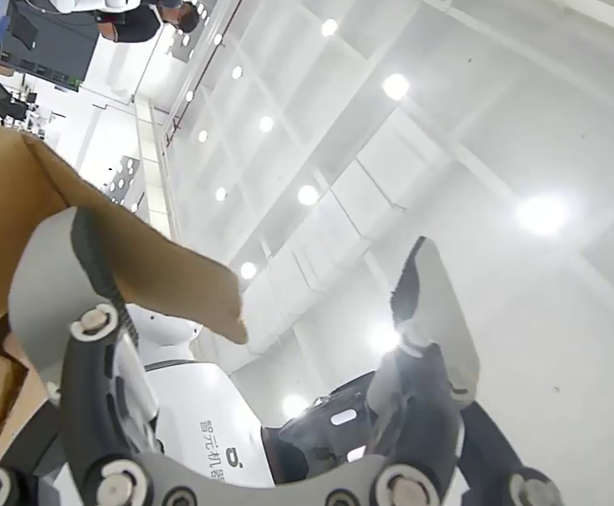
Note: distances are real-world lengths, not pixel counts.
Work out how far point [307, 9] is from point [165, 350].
7.00 m

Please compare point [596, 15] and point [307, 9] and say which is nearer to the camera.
point [596, 15]

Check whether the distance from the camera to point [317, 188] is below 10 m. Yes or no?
yes

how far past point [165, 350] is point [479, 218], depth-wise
3.23 m

